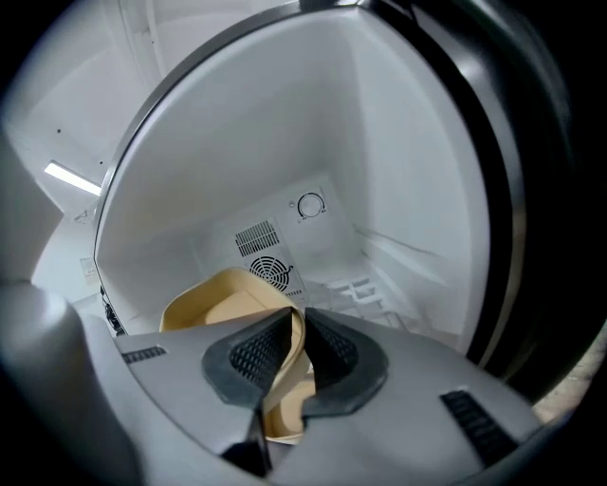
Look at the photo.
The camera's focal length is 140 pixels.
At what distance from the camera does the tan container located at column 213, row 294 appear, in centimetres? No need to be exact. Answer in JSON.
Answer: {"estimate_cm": 16}
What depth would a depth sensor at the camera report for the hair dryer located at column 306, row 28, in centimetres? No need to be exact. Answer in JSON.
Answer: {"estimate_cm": null}
